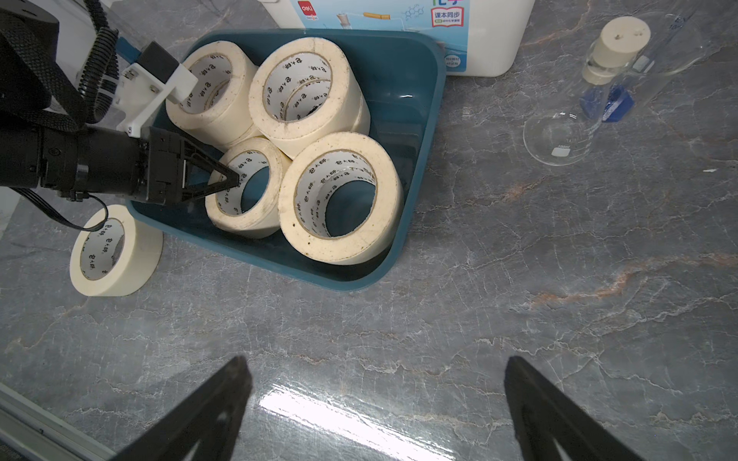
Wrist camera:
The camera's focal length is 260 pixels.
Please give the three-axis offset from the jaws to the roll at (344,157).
3.0 cm to the left, 2.9 cm up, 18.9 cm forward

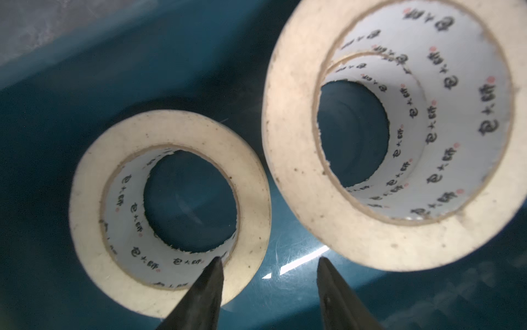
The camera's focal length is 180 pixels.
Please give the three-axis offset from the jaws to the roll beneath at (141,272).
7.9 cm to the left, 2.0 cm down, 1.1 cm forward

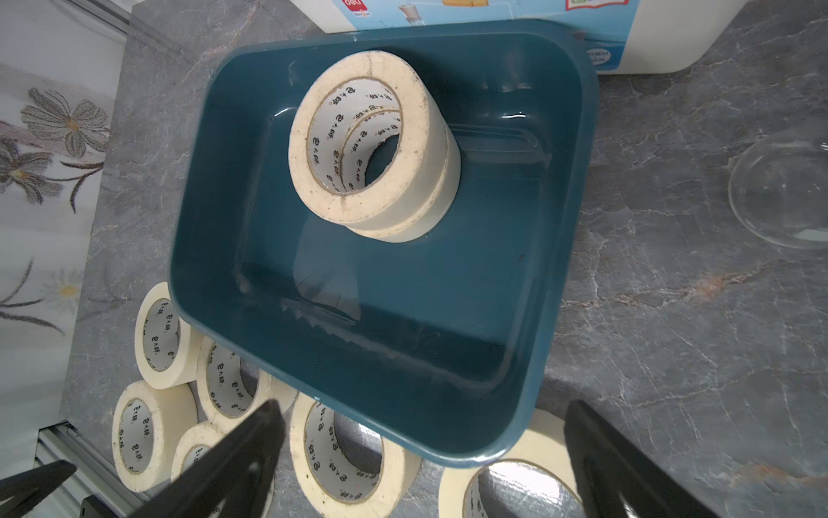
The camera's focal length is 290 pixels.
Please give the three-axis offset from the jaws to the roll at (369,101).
4.0 cm to the left, 8.4 cm up, 18.3 cm forward

